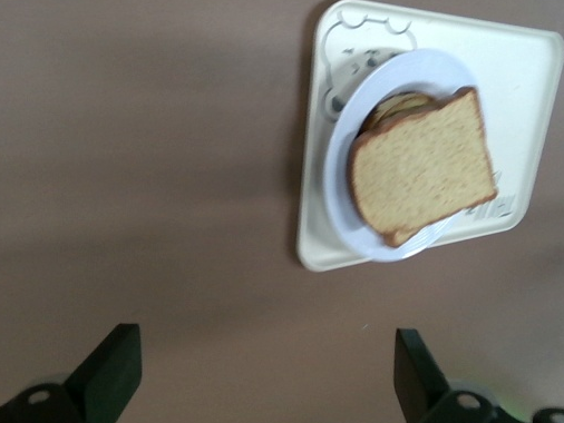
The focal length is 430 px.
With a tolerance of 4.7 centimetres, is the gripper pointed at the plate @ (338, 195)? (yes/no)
No.
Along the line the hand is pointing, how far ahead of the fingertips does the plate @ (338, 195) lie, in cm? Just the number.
24.8
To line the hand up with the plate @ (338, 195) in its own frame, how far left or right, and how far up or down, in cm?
right 5.0; up 3.2
